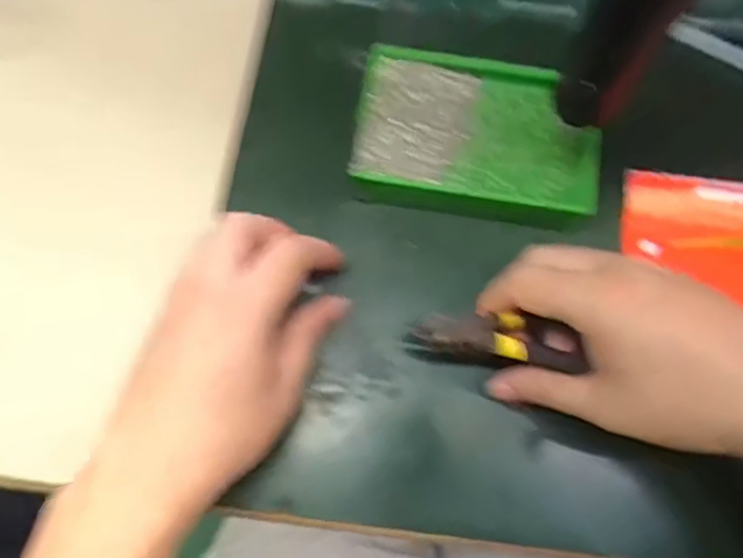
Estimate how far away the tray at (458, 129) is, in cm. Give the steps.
Edge pixels: (356, 111), (600, 152)
Real size ~ 14.5 cm
Size in pixels = sqrt((600 - 356)**2 + (152 - 111)**2) = 247 px
Focal length ~ 580 px
Depth = focal length * real size / size in pixels = 580 * 14.5 / 247 = 34.0 cm
